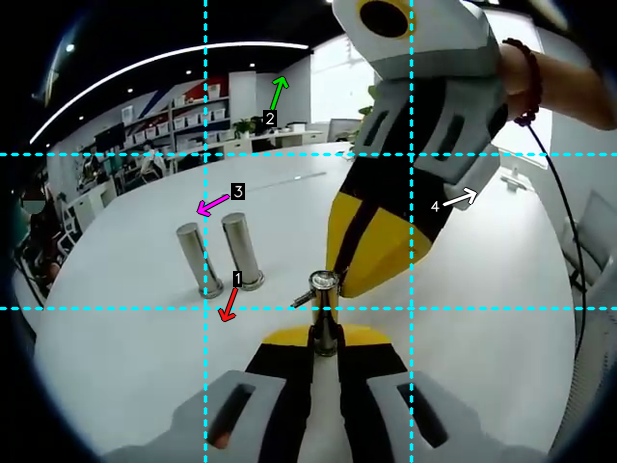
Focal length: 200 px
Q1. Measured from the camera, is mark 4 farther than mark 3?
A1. Nope

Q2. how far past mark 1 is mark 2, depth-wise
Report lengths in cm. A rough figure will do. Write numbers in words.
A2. Four hundred nine centimetres

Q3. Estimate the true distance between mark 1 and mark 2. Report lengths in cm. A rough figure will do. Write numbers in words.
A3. Five hundred ninety-eight centimetres

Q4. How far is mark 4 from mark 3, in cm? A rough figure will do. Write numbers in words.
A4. Thirty-nine centimetres

